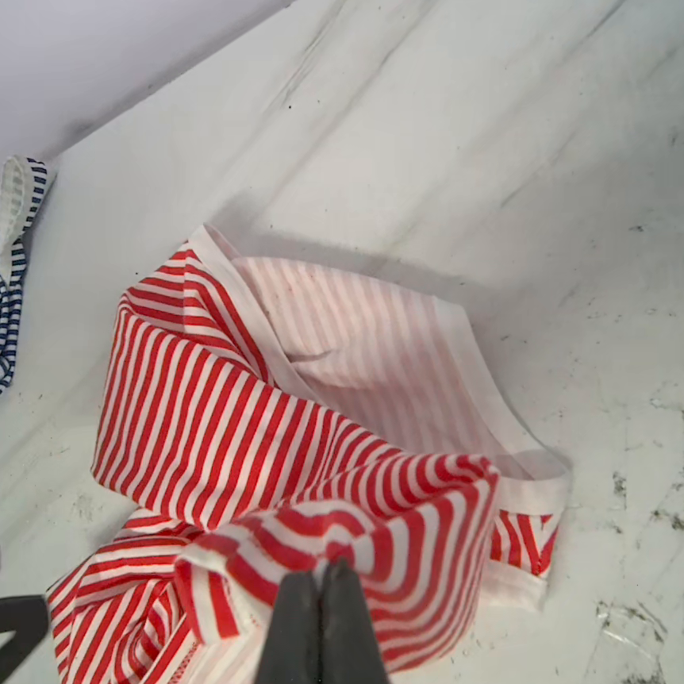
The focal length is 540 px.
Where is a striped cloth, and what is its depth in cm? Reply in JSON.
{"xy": [310, 432], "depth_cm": 25.0}
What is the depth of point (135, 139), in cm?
46.0
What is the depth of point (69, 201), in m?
0.503
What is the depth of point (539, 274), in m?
0.243
